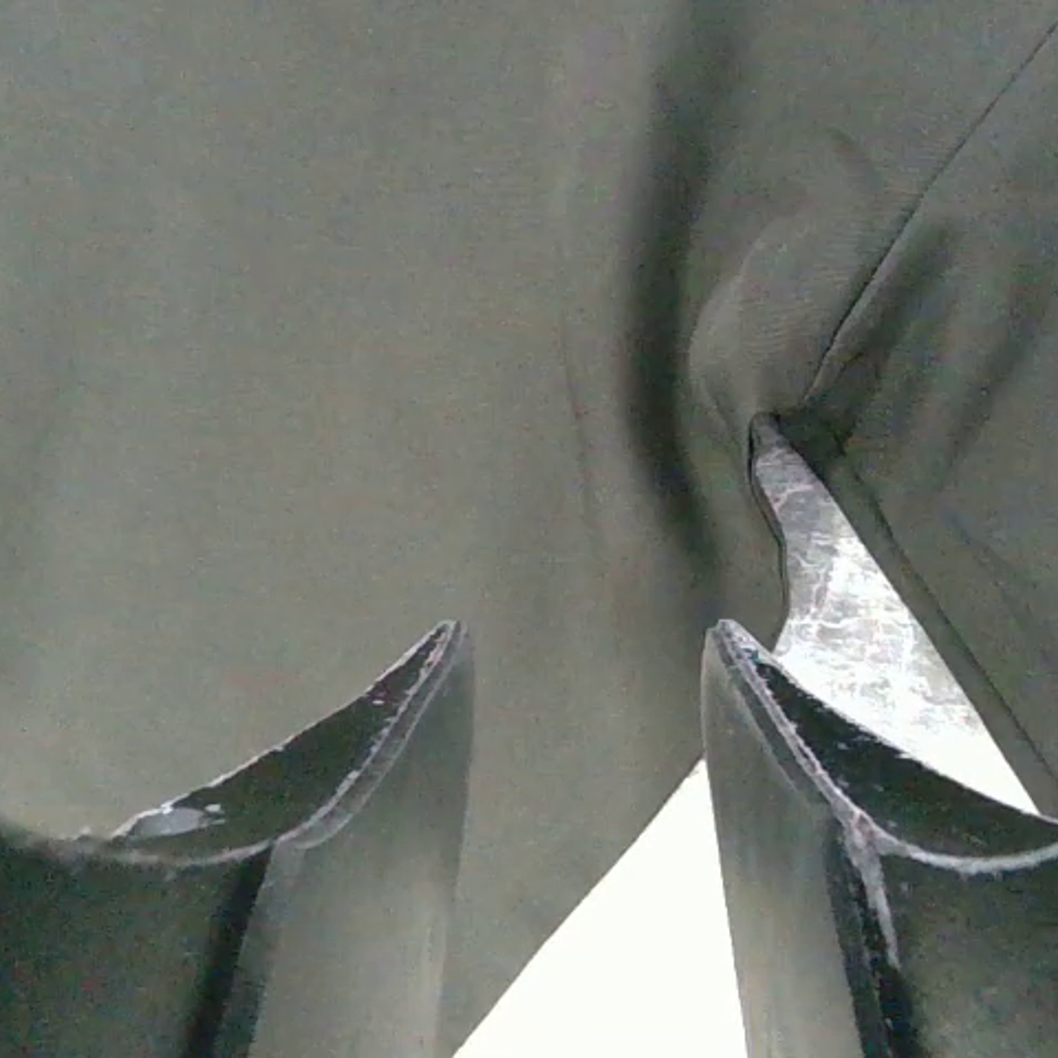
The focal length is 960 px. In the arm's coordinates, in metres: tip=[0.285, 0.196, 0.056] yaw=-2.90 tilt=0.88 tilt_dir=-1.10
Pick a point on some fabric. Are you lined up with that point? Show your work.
Fabric: at (311, 298)
Where the gripper would land, going straight down: (649, 605)
Offset right in the picture ~ -0.075 m
Offset up in the picture ~ 0.065 m
Picture right, in the arm's axes = (cos(yaw), sin(yaw)) = (cos(-2.90), sin(-2.90)) = (-0.971, -0.239)
Picture up, in the arm's axes = (-sin(yaw), cos(yaw)) = (0.239, -0.971)
Move = offset right * picture right + offset up * picture up = -0.075 * (-0.971, -0.239) + 0.065 * (0.239, -0.971) = (0.088, -0.045) m
Goal = tip + move = (0.285, 0.196) + (0.088, -0.045) = (0.373, 0.151) m
Length of the move = sqrt(0.088**2 + (-0.045)**2) = 0.099 m
Lined up (within 0.02 m)? 0.099 >= 0.02, so no
